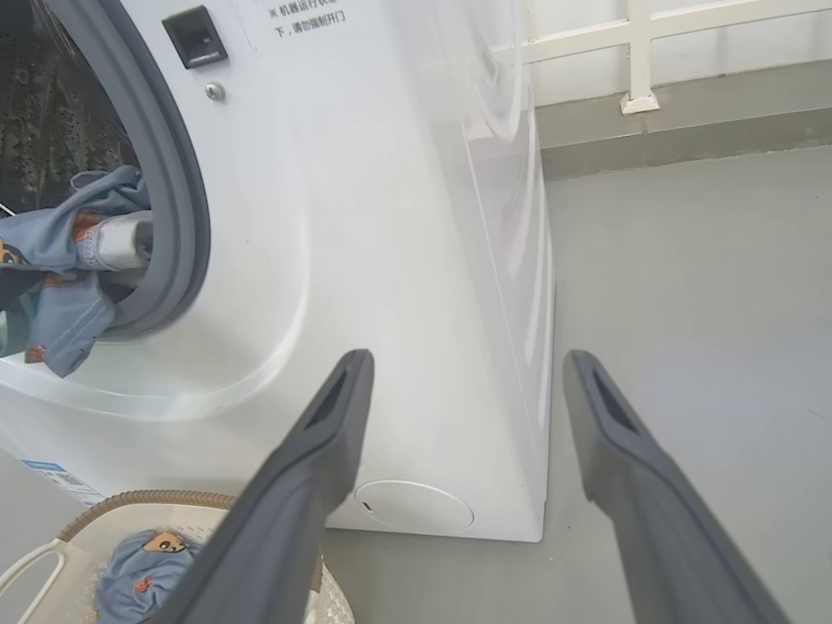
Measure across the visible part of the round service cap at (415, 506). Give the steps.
True size ~ 9.7 cm
Edge pixels: (362, 504), (471, 510)
Apparent size = sqrt((471 - 362)**2 + (510 - 504)**2) = 109 px
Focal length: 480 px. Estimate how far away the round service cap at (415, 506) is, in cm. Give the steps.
Distance = focal length * true size / apparent size = 480 * 9.7 / 109 = 42.7 cm
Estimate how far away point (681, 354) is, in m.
0.571
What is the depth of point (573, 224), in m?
0.838
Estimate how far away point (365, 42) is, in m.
0.174
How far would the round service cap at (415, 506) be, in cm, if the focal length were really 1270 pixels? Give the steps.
Distance = focal length * true size / apparent size = 1270 * 9.7 / 109 = 113.0 cm
